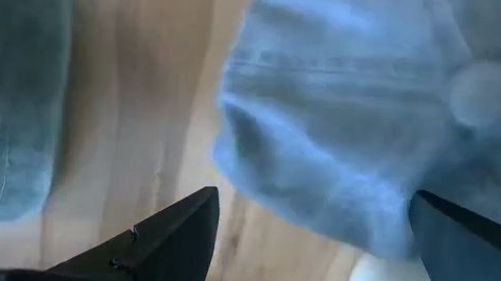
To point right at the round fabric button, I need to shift 4.9 centimeters right and 3.9 centimeters up.
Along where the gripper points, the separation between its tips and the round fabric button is 0.7 centimeters.
